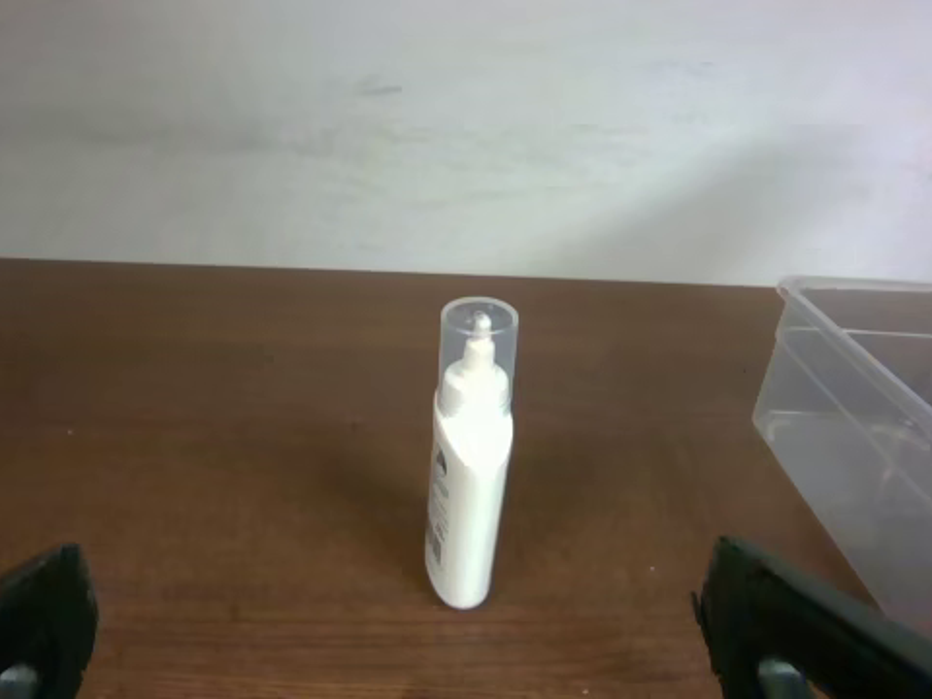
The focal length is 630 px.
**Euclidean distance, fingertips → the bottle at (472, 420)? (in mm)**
153 millimeters

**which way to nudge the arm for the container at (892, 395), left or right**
Right

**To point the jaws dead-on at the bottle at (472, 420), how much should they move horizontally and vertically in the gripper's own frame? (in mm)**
Right: 27 millimeters, down: 60 millimeters

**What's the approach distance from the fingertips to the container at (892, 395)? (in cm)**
17.6 centimeters

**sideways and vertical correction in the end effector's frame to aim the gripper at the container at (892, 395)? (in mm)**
Right: 222 millimeters, down: 71 millimeters

